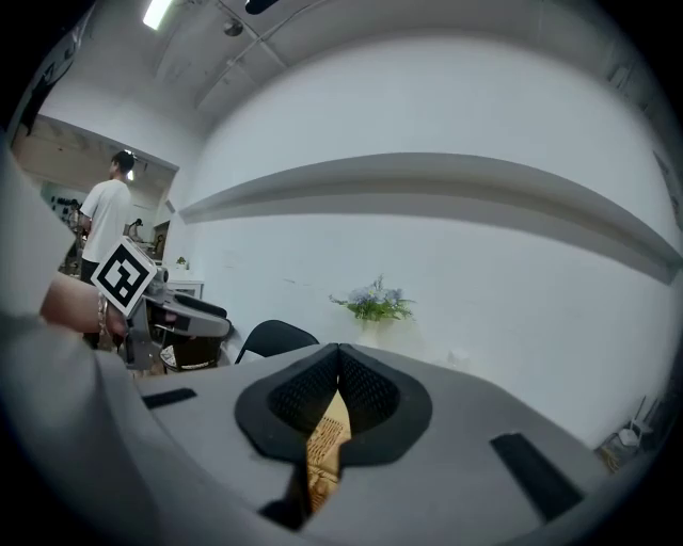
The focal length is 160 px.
Distance of the spot at pixel (294,238) from the lens (cm)? Answer in JSON.

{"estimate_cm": 77.5}

Distance of the spot at pixel (222,276) from the lens (cm)? Answer in JSON.

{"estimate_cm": 103.9}

Distance of the spot at pixel (252,185) from the lens (cm)? Answer in JSON.

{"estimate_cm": 80.1}

Distance of the spot at pixel (321,314) from the lens (cm)? Answer in JSON.

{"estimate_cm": 67.1}

Distance of the spot at pixel (378,269) from the lens (cm)? Answer in JSON.

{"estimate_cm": 59.4}

Distance of the spot at pixel (358,218) from the lens (cm)? Answer in JSON.

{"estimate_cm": 64.7}

Is the spot at pixel (398,272) at less than 110 cm from the camera? Answer in JSON.

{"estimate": true}

